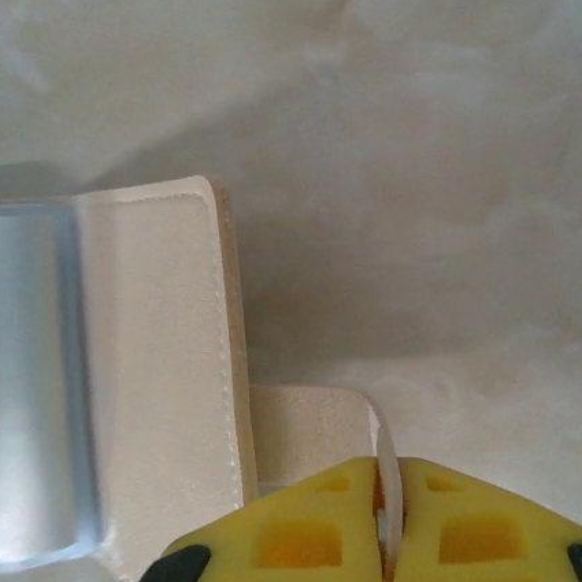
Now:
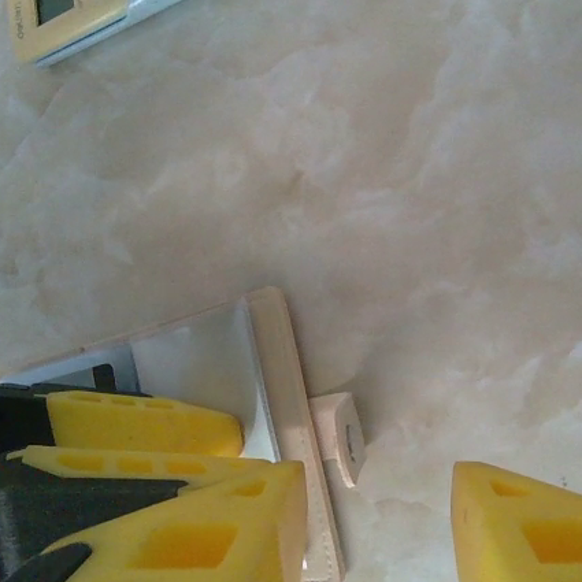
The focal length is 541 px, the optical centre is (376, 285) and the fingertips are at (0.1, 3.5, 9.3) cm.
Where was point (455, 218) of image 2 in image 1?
[581, 110]
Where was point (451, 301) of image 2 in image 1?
[550, 231]
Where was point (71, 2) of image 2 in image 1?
out of view
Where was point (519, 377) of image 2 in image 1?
out of view
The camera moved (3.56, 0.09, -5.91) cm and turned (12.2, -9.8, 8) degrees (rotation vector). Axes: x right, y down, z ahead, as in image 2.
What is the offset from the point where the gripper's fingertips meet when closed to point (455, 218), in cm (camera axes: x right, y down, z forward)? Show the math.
Match in image 1: (581, 110)
Lens distortion: small
With the camera's turn undone = (581, 110) rotated by (-12.2, 9.8, -8) degrees = (661, 188)
Parallax in x = 661 − 455 = 206 px
Pixels from centre = 661 − 376 = 285 px
Depth = (focal length × move right − pixels from centre × move ahead) ÷ parallax = (541 × 3.56 − 285 × (-5.91)) ÷ 206 = (1925.96 − (-1684.35)) ÷ 206 = 3610.31 ÷ 206 = 17.5 cm
Right of the camera = (x − centre x) × depth ÷ focal length = (455 − 376) × 17.5 ÷ 541 = 2.6 cm
Down from the camera = (y − centre y) × depth ÷ focal length = (218 − 285) × 17.5 ÷ 541 = -2.2 cm
From the fingertips = (right, down, depth) − fingertips = (2.6, -2.2, 17.5) − (0.1, 3.5, 9.3) = (2.5, -5.7, 8.2) cm
Between the fingers? no
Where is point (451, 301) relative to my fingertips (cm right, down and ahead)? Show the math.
Match in image 1: (550, 231)
Lens distortion: small
With the camera's turn undone = (550, 231) rotated by (-12.2, 9.8, -8) degrees = (656, 315)
Parallax in x = 656 − 451 = 205 px
Pixels from centre = 656 − 376 = 280 px
Depth = (focal length × move right − pixels from centre × move ahead) ÷ parallax = (541 × 3.56 − 280 × (-5.91)) ÷ 205 = (1925.96 − (-1654.8)) ÷ 205 = 3580.76 ÷ 205 = 17.5 cm
Right of the camera = (x − centre x) × depth ÷ focal length = (451 − 376) × 17.5 ÷ 541 = 2.4 cm
Down from the camera = (y − centre y) × depth ÷ focal length = (301 − 285) × 17.5 ÷ 541 = 0.5 cm
From the fingertips = (right, down, depth) − fingertips = (2.4, 0.5, 17.5) − (0.1, 3.5, 9.3) = (2.3, -3.0, 8.2) cm
Between the fingers? no
